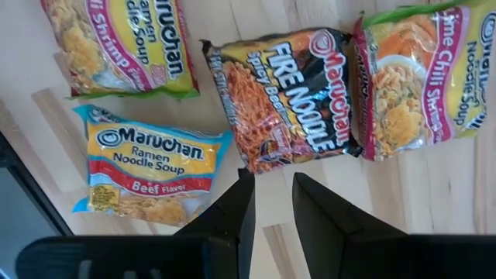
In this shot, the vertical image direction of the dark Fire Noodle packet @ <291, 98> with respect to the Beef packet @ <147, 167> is up.
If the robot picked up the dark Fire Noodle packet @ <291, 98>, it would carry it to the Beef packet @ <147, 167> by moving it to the left in the frame.
